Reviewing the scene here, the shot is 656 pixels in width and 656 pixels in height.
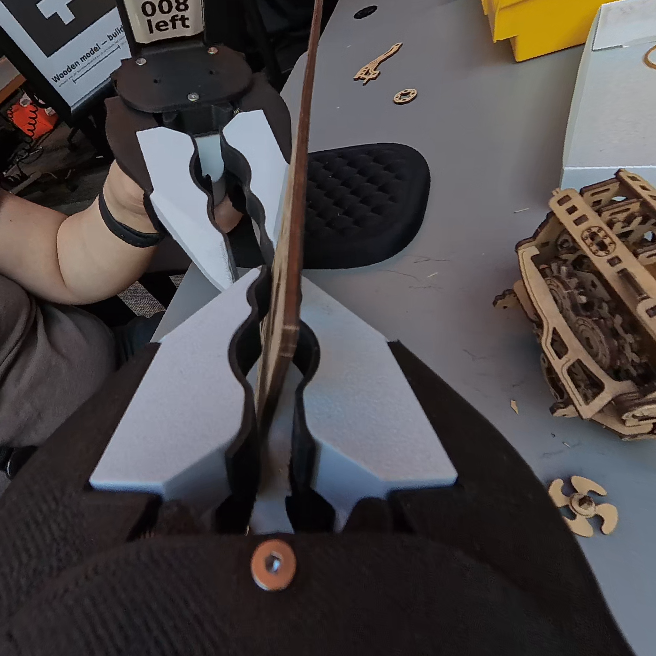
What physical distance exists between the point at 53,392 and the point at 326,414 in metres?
0.38

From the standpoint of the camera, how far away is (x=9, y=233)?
1.135ft

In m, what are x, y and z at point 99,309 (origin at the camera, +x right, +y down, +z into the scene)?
(-0.384, -0.031, 0.587)

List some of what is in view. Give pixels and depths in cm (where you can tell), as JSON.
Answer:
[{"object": "sheet", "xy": [301, 143], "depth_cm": 9.8}, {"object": "part-built wooden model", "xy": [629, 314]}]

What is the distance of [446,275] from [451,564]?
0.22 meters

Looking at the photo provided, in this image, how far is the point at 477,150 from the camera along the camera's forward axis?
303 mm

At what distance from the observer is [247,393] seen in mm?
80

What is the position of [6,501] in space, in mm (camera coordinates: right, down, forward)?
(-52, 28, 57)

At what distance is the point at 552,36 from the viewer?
324 millimetres

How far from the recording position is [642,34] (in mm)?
303

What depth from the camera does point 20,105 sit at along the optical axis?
2.50 metres

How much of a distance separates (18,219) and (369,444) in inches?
17.99

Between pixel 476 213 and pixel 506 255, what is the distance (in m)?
0.04

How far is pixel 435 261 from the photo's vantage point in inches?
10.22

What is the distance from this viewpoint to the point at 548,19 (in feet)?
1.02
